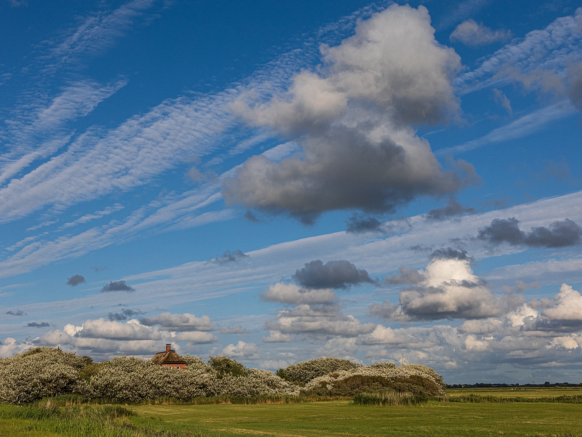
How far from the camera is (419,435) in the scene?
107 ft

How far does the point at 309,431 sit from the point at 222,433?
791 cm

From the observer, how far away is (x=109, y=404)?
59118 millimetres

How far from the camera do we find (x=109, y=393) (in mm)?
63676

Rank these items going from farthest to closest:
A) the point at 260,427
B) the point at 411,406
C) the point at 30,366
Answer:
the point at 411,406 > the point at 30,366 > the point at 260,427

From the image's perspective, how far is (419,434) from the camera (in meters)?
32.8

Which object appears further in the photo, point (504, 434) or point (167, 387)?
point (167, 387)

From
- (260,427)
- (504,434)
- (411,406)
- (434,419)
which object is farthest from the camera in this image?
(411,406)

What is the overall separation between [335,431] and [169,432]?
13418 mm

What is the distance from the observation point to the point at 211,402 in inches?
2803

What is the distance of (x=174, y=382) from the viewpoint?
228 ft

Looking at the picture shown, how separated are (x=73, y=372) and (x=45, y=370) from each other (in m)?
3.81

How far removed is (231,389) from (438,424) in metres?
41.5

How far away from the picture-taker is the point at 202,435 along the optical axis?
26.9 metres

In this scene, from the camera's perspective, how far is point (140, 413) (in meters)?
48.4

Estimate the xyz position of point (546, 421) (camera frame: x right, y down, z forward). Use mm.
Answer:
(23471, 18637, 44455)

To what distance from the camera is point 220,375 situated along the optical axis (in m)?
78.6

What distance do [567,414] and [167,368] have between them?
52304 mm

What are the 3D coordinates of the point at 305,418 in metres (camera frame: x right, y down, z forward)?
(1.44, 20.03, 48.49)

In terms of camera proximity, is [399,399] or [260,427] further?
[399,399]

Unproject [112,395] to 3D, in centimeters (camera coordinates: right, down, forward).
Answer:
(-2354, 2337, 6374)

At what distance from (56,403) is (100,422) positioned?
982 inches

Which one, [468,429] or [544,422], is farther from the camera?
[544,422]
